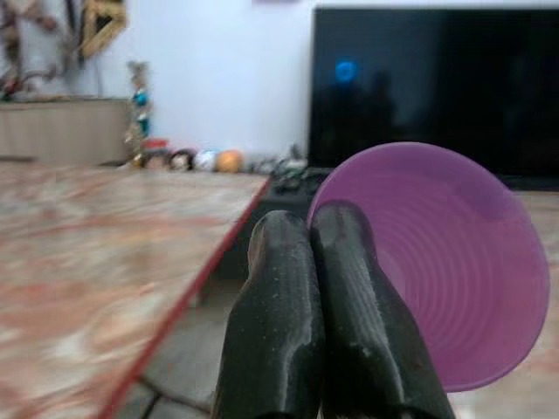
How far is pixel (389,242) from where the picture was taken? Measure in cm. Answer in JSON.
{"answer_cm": 14.5}
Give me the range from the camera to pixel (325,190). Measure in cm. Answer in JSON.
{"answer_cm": 11.3}
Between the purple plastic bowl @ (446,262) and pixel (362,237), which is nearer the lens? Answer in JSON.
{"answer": "pixel (362,237)"}
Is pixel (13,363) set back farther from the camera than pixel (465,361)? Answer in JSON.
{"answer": true}
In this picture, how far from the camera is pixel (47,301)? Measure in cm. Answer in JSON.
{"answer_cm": 37.8}
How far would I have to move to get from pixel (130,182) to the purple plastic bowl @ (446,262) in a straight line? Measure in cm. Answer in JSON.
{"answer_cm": 88.4}
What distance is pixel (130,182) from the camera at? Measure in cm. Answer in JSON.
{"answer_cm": 89.5}
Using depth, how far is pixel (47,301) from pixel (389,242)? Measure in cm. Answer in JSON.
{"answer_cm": 38.5}
